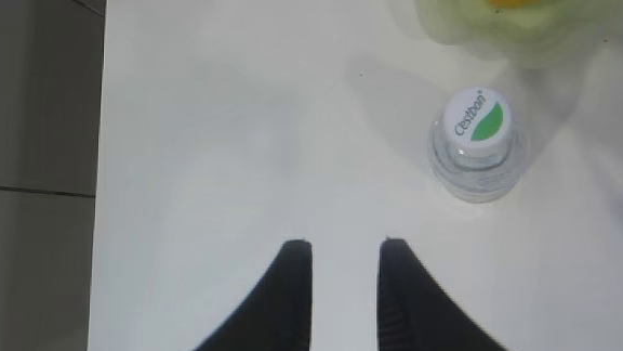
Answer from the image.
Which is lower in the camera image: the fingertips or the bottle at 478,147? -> the fingertips
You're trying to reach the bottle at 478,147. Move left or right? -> right
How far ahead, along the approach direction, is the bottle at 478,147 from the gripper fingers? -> 13.4 centimeters
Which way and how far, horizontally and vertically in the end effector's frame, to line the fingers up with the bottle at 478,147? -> 6.6 centimeters to the right, then 2.2 centimeters down
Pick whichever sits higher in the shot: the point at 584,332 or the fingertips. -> the fingertips
